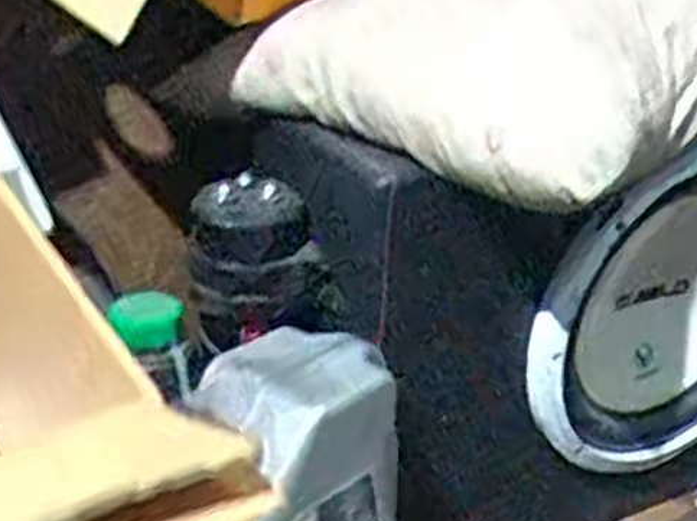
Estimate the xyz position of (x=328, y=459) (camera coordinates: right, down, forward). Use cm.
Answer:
(-1.2, 11.9, 61.2)

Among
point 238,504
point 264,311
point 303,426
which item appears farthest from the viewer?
point 264,311

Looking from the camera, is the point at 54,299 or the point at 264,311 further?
the point at 264,311

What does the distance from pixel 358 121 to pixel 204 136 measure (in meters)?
0.245

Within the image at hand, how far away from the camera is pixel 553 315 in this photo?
2.567 feet

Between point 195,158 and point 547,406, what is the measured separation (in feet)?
1.260

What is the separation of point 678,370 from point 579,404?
119mm

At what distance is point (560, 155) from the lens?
0.627 m

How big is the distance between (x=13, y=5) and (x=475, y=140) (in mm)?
310

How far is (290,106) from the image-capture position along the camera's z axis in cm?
75.4

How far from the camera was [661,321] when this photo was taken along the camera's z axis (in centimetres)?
90.9

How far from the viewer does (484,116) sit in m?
0.660

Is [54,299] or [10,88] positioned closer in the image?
[54,299]

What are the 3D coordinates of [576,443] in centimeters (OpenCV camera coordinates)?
(19.6, 15.7, 86.9)

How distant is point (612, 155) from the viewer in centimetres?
63.0

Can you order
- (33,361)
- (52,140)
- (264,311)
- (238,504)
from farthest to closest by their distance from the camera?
1. (52,140)
2. (264,311)
3. (33,361)
4. (238,504)

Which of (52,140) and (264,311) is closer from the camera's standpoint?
(264,311)

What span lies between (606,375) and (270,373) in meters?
0.385

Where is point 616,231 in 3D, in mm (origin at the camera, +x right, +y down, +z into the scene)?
(206, -22, 784)

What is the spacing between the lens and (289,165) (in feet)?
2.427

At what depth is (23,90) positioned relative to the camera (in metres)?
0.773

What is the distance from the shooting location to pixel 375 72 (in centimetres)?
71.1

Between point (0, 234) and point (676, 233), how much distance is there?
1.807 feet
